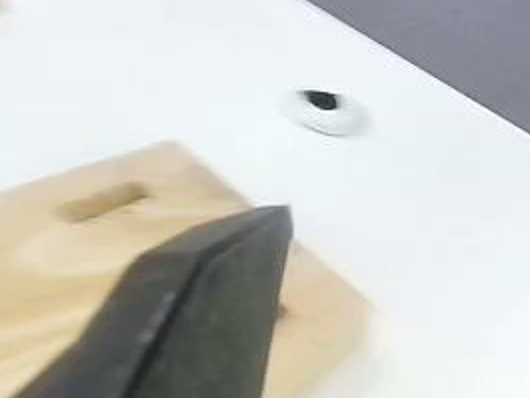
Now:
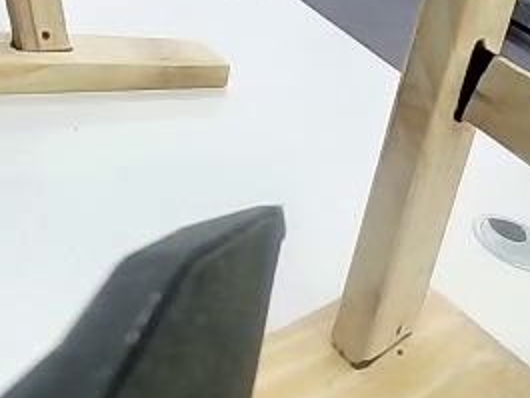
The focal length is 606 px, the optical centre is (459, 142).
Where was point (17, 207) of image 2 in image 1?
out of view
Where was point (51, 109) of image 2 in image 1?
out of view
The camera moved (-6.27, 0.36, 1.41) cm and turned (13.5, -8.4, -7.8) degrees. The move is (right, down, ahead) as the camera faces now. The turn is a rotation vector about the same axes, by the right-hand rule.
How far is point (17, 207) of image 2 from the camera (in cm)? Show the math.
Match in image 1: out of view, so can't triangulate
Depth by eye: about 24.9 cm
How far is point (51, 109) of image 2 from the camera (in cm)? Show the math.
Match in image 1: out of view, so can't triangulate
Depth by eye: about 31.3 cm
